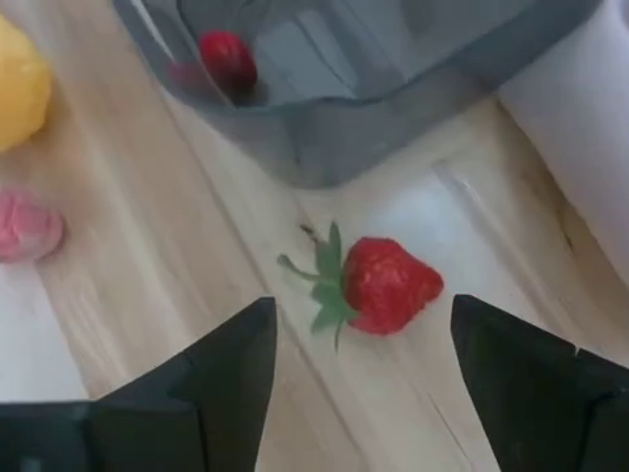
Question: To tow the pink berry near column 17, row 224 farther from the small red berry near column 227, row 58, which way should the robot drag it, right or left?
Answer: left

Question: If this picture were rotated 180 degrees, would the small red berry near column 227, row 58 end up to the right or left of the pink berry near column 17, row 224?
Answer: left

